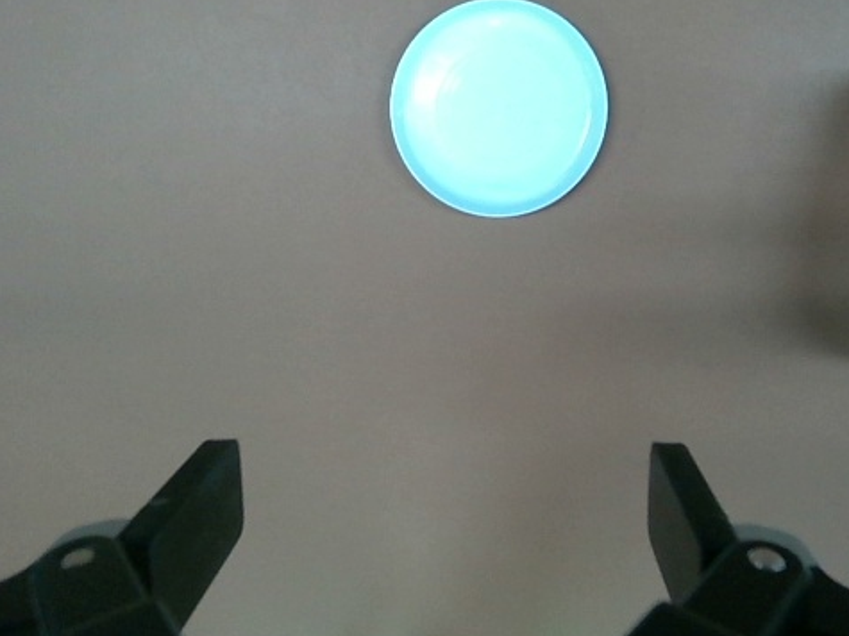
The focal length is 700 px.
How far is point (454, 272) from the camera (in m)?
0.629
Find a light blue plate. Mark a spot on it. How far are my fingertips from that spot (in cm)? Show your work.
Where the fingertips would meet: pixel (444, 482), depth ≈ 16.4 cm
Light blue plate: pixel (501, 104), depth ≈ 60.2 cm
Ahead = object depth - fingertip depth = 60.2 - 16.4 = 43.8 cm
Right of the fingertips ≈ 2.2 cm
Down from the fingertips ≈ -16.3 cm
Total distance = √(ahead² + right² + down²) = √(43.8² + 2.2² + (-16.3)²) = 46.8 cm
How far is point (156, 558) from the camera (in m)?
0.115
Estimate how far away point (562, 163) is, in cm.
60.5
